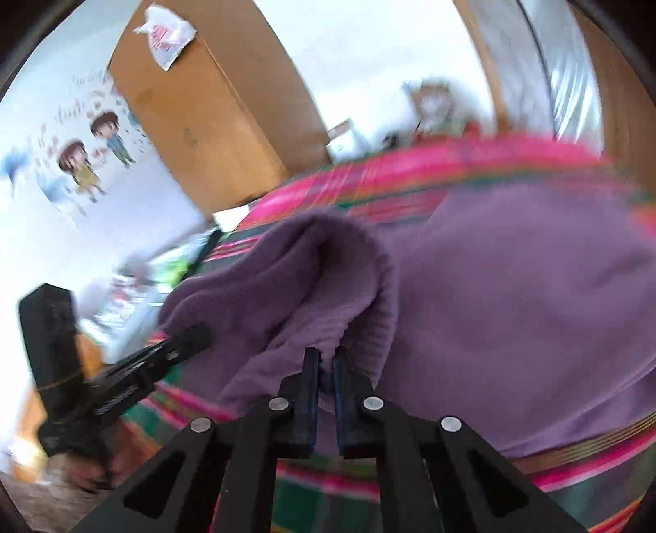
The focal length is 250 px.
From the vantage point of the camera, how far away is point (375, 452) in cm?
6.0

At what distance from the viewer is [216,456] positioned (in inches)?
2.21

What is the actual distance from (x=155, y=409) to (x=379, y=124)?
1444 mm

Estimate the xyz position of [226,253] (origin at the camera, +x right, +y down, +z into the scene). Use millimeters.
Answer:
(-162, -55, 388)

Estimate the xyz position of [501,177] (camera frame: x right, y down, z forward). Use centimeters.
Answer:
(23.5, -14.7, 25.2)

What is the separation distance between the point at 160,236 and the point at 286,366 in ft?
5.18

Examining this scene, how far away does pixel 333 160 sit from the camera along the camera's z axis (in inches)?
49.98

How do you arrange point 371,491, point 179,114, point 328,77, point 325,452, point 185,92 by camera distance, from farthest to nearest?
point 328,77 → point 179,114 → point 185,92 → point 325,452 → point 371,491

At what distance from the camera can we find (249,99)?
2.668ft

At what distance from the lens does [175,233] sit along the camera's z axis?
1385 mm

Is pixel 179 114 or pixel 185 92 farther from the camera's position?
pixel 179 114

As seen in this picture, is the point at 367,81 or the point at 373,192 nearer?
the point at 373,192

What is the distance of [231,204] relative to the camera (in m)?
1.23

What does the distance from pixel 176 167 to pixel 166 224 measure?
375mm

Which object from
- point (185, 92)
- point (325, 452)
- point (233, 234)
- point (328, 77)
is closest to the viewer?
point (325, 452)

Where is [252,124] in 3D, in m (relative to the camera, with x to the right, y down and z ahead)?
(-0.302, -0.675, 0.851)

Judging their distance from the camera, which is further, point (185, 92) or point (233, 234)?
point (185, 92)

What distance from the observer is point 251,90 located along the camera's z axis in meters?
0.81

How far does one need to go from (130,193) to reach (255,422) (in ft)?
5.38

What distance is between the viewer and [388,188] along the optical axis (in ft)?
1.08

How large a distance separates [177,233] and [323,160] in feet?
3.34

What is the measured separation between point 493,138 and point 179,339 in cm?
57.5

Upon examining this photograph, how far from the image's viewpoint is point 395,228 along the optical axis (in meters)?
0.26
